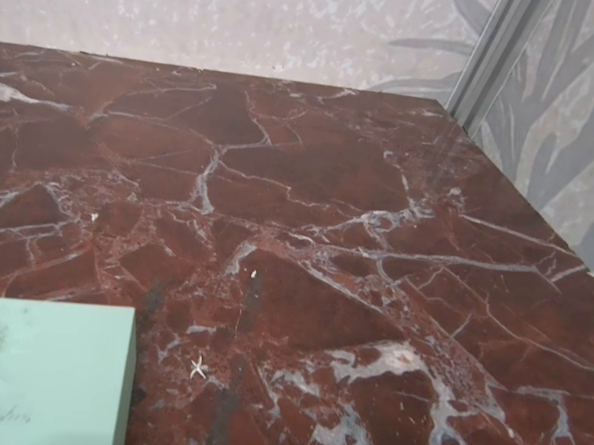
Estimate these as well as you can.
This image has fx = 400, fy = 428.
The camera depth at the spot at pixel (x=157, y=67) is 15.9 in.
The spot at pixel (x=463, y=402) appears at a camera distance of 8.2 in.
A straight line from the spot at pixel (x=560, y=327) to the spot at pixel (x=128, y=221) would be 10.6 in long.
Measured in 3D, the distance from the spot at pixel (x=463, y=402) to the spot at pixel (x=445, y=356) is 0.9 in.
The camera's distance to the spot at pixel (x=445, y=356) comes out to 8.9 in.
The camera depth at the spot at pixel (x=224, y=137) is 13.2 in.
